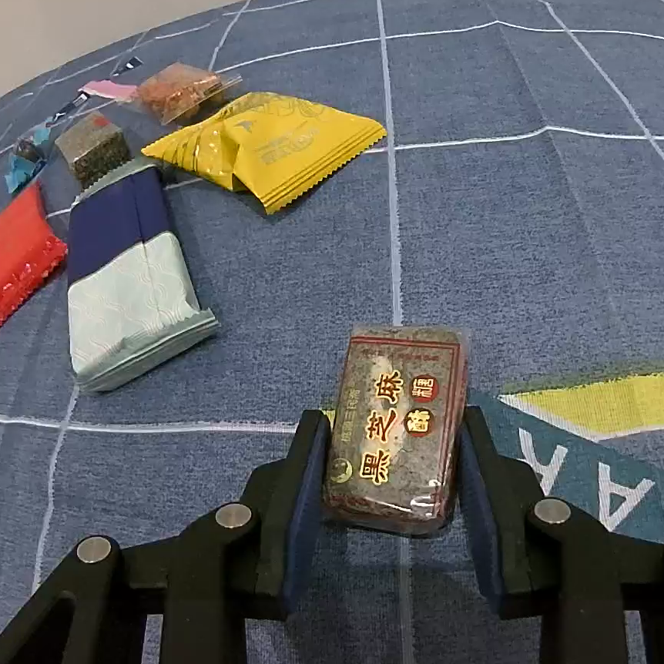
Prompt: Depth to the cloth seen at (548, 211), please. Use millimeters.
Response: 169

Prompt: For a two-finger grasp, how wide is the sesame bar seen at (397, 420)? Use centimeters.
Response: 3

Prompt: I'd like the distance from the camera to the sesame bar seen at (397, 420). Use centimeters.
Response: 11

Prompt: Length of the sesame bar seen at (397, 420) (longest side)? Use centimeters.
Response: 5

